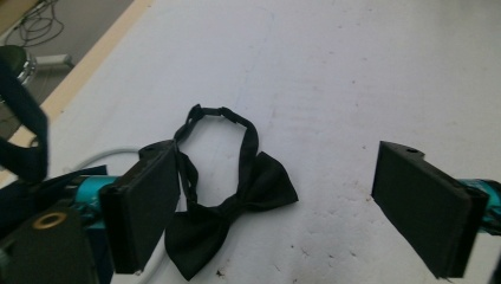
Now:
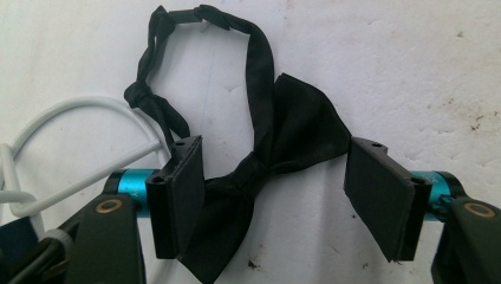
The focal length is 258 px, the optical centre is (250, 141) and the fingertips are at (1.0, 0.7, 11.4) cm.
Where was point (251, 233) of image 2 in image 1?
[223, 249]
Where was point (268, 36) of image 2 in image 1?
[258, 130]
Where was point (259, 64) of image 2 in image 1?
[249, 144]
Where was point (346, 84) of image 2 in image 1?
[299, 164]
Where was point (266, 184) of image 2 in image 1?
[239, 217]
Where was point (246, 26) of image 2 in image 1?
[246, 123]
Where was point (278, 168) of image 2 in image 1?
[249, 204]
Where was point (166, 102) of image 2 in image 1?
[187, 157]
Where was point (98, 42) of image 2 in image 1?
[152, 115]
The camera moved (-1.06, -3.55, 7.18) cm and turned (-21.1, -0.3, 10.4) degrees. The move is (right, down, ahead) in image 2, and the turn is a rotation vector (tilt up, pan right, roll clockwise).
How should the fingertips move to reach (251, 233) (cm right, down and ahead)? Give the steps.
In image 1: (223, 249)
Lens distortion: small
With the camera's turn undone = (223, 249) rotated by (21.1, 0.3, -10.4) degrees = (237, 151)
Disparity in y = 151 − 233 = -82 px
Pixels from centre = 151 − 141 = 10 px
Depth = (focal length × move down − pixels from centre × move ahead) / disparity = (258 × (-3.55) − 10 × 7.18) / (-82) = (-915.9 − 71.8) / (-82) = -987.7 / (-82) = 12.0 cm
Right of the camera = (x − centre x) × depth / focal length = (251 − 250) × 12.0 / 258 = 0.0 cm
Down from the camera = (y − centre y) × depth / focal length = (233 − 141) × 12.0 / 258 = 4.3 cm
Offset = (right, down, depth) − fingertips = (0.0, 4.3, 12.0) − (1.0, 0.7, 11.4) = (-1.0, 3.6, 0.6) cm
Is that point where the fingertips would close? no
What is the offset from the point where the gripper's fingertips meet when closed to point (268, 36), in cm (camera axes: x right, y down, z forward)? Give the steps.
In image 1: (258, 130)
Lens distortion: small
With the camera's turn undone = (258, 130) rotated by (21.1, 0.3, -10.4) degrees = (249, 28)
Disparity in x = 249 − 268 = -19 px
Pixels from centre = 249 − 250 = -1 px
Depth = (focal length × move right − pixels from centre × move ahead) / disparity = (258 × (-1.06) − (-1) × 7.18) / (-19) = (-273.48 − (-7.18)) / (-19) = -266.3 / (-19) = 14.0 cm
Right of the camera = (x − centre x) × depth / focal length = (268 − 250) × 14.0 / 258 = 1.0 cm
Down from the camera = (y − centre y) × depth / focal length = (36 − 141) × 14.0 / 258 = -5.7 cm
Offset = (right, down, depth) − fingertips = (1.0, -5.7, 14.0) − (1.0, 0.7, 11.4) = (0.0, -6.4, 2.6) cm
Is that point where the fingertips would close? no
